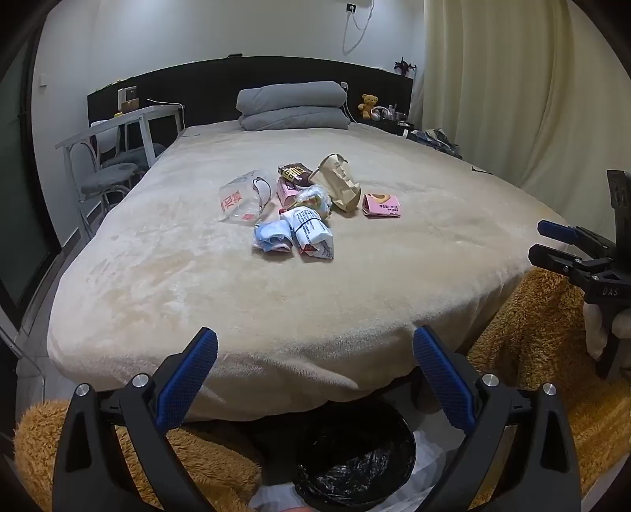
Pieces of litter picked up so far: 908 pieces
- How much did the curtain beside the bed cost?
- I can't tell what the curtain cost from a photo.
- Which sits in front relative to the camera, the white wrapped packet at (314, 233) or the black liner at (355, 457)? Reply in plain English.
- The white wrapped packet is closer to the camera.
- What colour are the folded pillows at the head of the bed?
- Grey
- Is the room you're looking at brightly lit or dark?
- Brightly lit
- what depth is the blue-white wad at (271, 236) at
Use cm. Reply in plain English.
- That's 27.6 centimeters.
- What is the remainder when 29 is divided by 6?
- The remainder is 5, because 6 times 4 is 24 and 29 minus 24 is 5.
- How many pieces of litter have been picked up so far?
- 908 pieces
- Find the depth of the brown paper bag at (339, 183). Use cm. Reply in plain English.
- Estimated at 37.0 centimeters.
